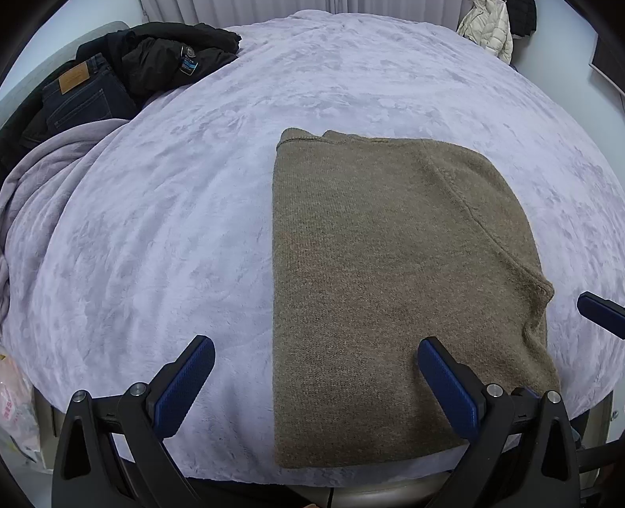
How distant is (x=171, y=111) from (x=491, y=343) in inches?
24.25

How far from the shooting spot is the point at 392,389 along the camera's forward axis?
4.18 inches

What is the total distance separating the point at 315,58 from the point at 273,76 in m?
0.127

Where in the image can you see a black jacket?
(166,57)

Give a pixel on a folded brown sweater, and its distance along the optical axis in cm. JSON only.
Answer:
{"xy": [392, 274], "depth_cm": 14.2}

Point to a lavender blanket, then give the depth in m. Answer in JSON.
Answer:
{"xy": [194, 235], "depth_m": 0.216}

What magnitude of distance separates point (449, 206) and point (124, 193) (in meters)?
0.398

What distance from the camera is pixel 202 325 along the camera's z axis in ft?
0.558

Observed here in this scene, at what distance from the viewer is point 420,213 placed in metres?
0.169

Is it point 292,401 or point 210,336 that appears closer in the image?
point 292,401

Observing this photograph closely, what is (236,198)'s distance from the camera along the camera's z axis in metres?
0.235

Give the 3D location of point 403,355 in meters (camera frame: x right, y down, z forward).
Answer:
(0.049, 0.054, 0.116)

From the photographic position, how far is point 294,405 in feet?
0.348

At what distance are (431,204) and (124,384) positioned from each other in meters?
0.315

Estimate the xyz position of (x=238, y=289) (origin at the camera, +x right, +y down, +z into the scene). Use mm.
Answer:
(-58, 27, 182)

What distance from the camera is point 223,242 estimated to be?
0.206m

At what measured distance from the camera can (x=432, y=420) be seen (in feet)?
0.314

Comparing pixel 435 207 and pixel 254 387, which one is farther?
pixel 435 207

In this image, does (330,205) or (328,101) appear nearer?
(330,205)

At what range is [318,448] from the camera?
9.4 centimetres
